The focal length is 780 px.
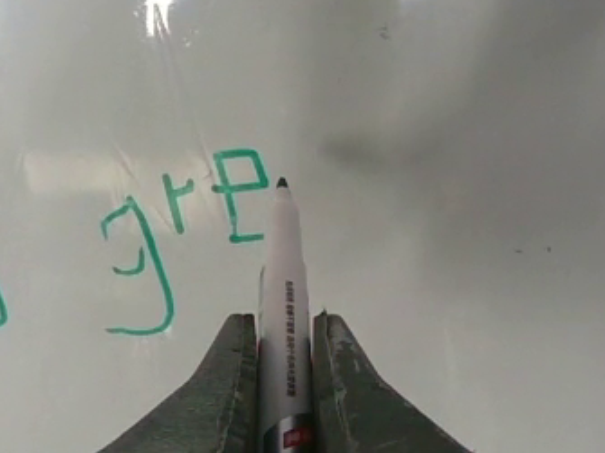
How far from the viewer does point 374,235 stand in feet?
0.756

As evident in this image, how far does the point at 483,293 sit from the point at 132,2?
0.132 metres

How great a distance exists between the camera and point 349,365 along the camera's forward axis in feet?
0.385

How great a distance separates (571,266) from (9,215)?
0.169 metres

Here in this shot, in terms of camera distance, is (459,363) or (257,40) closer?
(257,40)

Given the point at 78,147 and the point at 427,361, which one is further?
the point at 427,361

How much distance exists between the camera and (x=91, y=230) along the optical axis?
0.230 meters

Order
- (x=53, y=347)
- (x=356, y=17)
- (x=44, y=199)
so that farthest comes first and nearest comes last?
(x=53, y=347), (x=44, y=199), (x=356, y=17)

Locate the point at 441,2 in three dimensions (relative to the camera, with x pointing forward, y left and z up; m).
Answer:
(0.202, -0.036, 0.058)

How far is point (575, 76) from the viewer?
210 millimetres

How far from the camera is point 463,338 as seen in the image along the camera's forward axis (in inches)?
9.67

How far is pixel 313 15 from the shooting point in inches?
8.00

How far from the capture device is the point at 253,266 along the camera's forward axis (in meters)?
0.234

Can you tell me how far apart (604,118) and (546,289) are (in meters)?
0.055

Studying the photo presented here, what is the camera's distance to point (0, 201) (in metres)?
0.226

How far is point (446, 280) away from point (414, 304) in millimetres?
13

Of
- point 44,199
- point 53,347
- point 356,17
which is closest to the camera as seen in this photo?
point 356,17

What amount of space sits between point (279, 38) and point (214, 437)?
0.138 m

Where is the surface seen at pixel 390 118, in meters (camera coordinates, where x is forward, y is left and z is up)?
(0.215, -0.024, 0.030)

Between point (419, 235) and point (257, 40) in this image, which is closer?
point (257, 40)

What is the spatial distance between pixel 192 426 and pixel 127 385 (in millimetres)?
170

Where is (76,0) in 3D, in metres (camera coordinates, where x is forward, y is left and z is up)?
(0.201, 0.059, 0.058)

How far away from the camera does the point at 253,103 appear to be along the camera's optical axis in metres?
0.214
